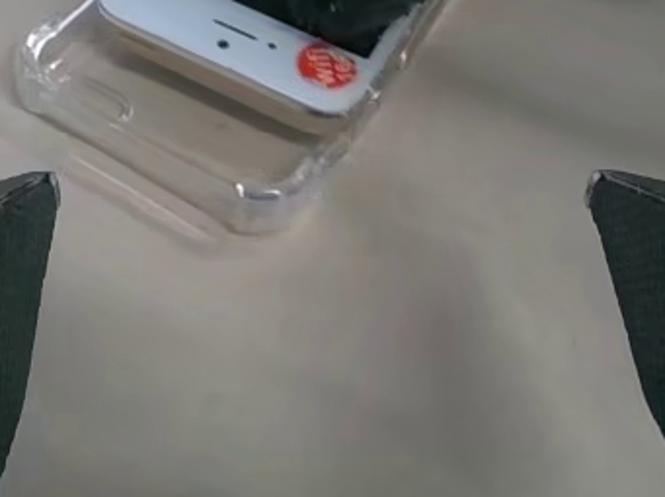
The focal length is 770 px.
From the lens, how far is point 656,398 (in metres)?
0.091

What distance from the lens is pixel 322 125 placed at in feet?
0.442

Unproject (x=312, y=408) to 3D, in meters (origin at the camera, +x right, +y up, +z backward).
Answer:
(-0.003, -0.023, -0.114)

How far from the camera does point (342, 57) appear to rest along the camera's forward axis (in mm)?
136

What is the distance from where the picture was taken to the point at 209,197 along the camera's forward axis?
0.430 feet

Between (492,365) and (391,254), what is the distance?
24mm

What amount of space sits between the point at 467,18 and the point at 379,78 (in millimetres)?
36

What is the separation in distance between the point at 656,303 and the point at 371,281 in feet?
0.157

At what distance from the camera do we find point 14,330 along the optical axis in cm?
8.3

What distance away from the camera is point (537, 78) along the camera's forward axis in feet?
0.511

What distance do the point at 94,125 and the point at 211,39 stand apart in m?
0.026

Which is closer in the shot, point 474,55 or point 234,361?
point 234,361

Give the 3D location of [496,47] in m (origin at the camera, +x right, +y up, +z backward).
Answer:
(0.034, 0.042, -0.159)

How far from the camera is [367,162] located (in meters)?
0.141

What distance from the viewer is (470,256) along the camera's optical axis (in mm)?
132

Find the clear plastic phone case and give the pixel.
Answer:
(143, 131)
